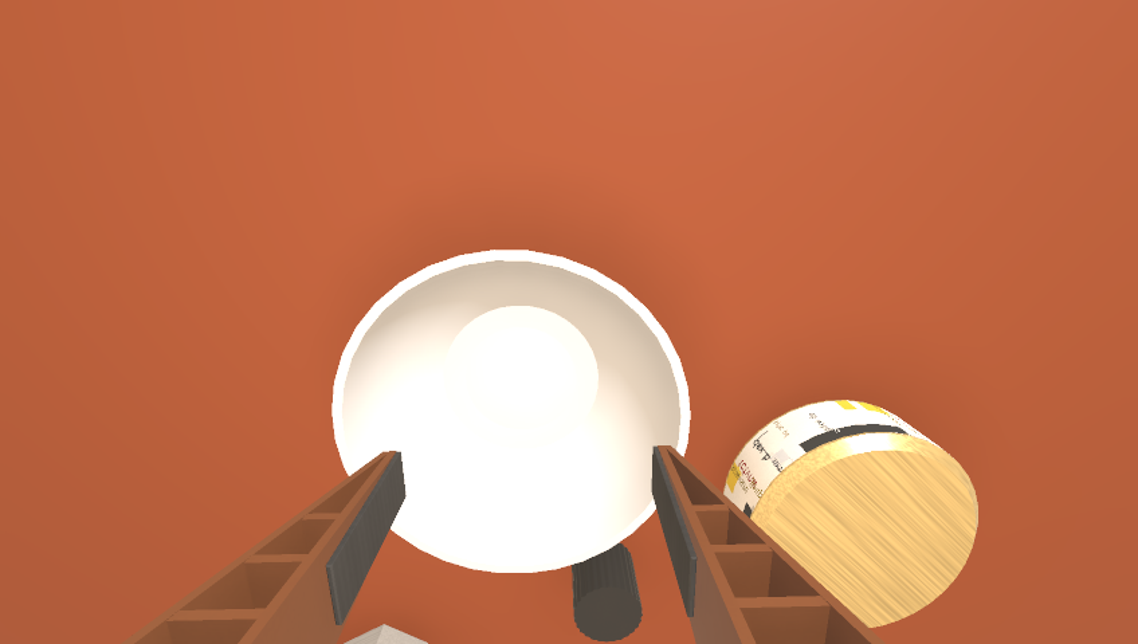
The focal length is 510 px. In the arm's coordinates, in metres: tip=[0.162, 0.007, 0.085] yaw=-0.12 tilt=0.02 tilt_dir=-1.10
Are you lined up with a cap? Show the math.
Cap: pixel (607, 595)
Where the gripper would land: (538, 363)
Error right in the image ≈ 0.024 m
Error up in the image ≈ -0.087 m
Image right, in the arm's axes = (cos(yaw), sin(yaw)) = (cos(-0.12), sin(-0.12)) = (0.993, -0.120)
Image up, in the arm's axes = (-sin(yaw), cos(yaw)) = (0.120, 0.993)
Move = error right × image right + error up × image up = 0.024 × (0.993, -0.120) + (-0.087) × (0.120, 0.993) = (0.013, -0.089) m
Goal = tip + move = (0.162, 0.007) + (0.013, -0.089) = (0.175, -0.082) m
Distance to move = √(0.013² + (-0.089)²) = 0.090 m
Lined up (within 0.02 m)? 0.090 ≥ 0.02, so no
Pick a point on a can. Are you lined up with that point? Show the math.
Can: pixel (859, 505)
Where the gripper would land: (538, 363)
Error right in the image ≈ 0.111 m
Error up in the image ≈ -0.044 m
Image right, in the arm's axes = (cos(yaw), sin(yaw)) = (cos(-0.12), sin(-0.12)) = (0.993, -0.120)
Image up, in the arm's axes = (-sin(yaw), cos(yaw)) = (0.120, 0.993)
Move = error right × image right + error up × image up = 0.111 × (0.993, -0.120) + (-0.044) × (0.120, 0.993) = (0.105, -0.057) m
Goal = tip + move = (0.162, 0.007) + (0.105, -0.057) = (0.267, -0.050) m
Distance to move = √(0.105² + (-0.057)²) = 0.119 m
Lined up (within 0.02 m)? 0.119 ≥ 0.02, so no
